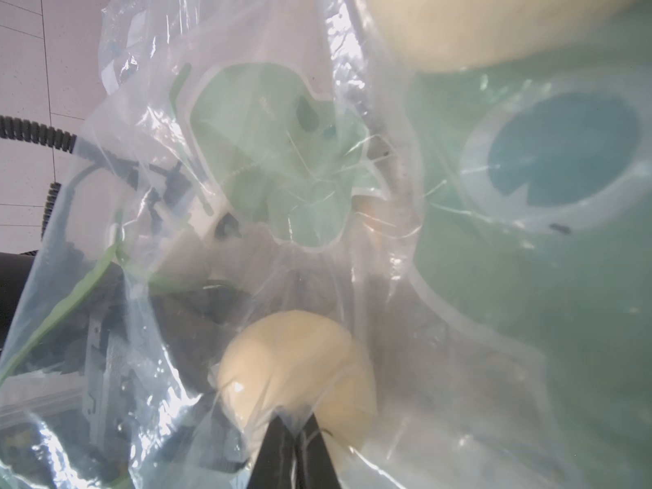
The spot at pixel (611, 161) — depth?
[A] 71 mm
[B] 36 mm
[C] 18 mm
[A]
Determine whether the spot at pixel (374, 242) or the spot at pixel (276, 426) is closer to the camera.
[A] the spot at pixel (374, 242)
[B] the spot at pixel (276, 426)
[B]
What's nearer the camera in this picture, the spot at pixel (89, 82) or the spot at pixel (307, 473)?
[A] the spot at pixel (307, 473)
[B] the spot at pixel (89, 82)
[A]
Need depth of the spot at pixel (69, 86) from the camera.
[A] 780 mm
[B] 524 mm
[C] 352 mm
[B]
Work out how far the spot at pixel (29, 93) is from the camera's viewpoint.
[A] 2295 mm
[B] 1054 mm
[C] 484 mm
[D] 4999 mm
[C]
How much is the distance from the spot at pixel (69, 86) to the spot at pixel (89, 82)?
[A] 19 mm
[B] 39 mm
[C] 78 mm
[B]
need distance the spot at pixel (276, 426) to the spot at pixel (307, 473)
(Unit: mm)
18 mm
